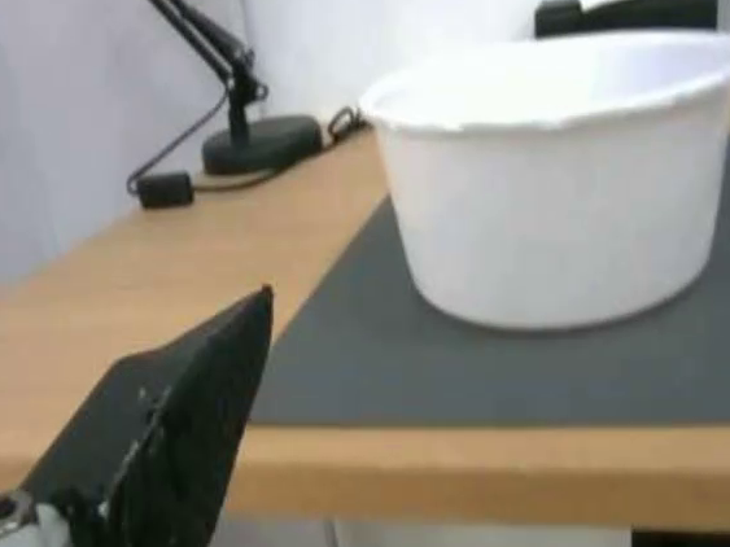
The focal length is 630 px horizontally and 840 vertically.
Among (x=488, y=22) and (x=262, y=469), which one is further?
(x=488, y=22)

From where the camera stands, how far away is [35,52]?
1.097m

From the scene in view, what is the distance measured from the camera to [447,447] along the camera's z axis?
0.906ft

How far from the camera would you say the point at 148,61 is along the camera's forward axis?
3.387 ft

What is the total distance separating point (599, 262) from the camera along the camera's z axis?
30.7 cm

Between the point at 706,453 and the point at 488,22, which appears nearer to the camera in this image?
the point at 706,453

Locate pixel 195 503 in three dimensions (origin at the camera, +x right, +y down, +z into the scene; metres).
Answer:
(-0.026, 0.027, 0.103)

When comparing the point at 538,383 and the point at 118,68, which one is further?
the point at 118,68

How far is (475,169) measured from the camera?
0.302 meters

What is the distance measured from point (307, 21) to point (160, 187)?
1.191ft

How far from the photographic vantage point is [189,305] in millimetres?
477

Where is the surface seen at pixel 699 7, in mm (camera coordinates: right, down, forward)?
(363, -219, 652)

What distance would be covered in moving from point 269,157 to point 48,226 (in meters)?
0.614

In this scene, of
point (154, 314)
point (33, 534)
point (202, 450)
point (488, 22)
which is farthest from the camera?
point (488, 22)

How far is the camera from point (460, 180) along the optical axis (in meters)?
0.310

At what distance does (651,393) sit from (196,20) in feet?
2.198

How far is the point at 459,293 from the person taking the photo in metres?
0.343

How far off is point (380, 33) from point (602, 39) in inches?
20.44

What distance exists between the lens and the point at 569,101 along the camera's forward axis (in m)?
0.463

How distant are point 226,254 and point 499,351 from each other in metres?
0.293

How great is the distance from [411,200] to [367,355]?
69 mm

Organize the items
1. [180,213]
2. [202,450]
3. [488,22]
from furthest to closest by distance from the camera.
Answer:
[488,22] > [180,213] > [202,450]

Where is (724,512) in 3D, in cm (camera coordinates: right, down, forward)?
(14.3, 7.1, 22.8)
